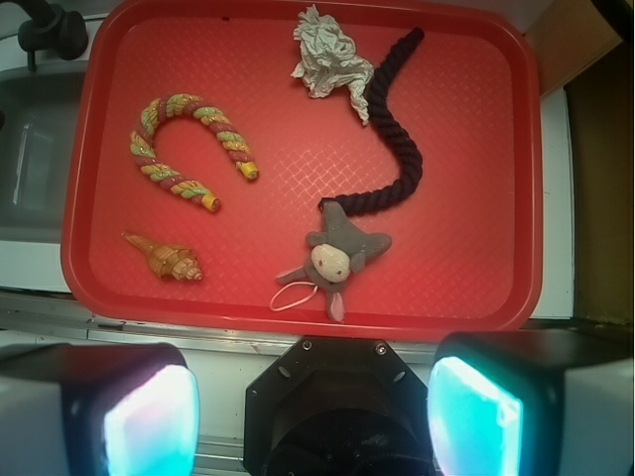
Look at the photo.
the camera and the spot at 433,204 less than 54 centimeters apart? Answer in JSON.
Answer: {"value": true}
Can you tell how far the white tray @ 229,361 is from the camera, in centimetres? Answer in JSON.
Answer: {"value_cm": null}
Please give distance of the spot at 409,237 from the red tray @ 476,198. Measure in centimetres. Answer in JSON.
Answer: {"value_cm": 6.9}
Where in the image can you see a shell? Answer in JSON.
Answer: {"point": [166, 259]}
